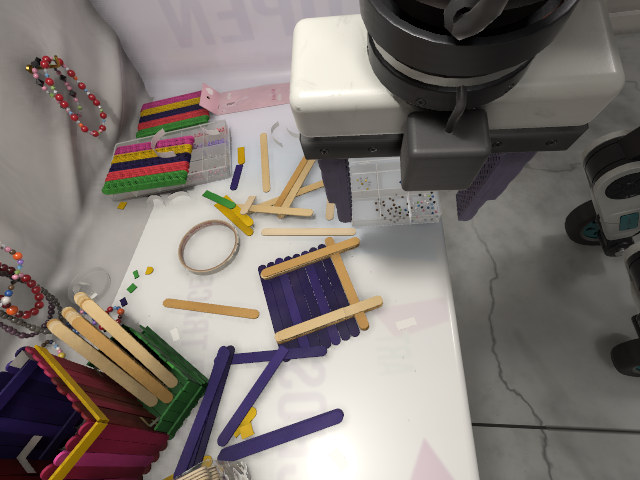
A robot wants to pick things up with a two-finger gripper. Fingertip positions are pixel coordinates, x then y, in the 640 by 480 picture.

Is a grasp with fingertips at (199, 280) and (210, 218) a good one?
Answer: Yes

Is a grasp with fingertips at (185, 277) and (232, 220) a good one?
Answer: Yes

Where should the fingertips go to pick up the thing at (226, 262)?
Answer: [[198, 222], [224, 274]]

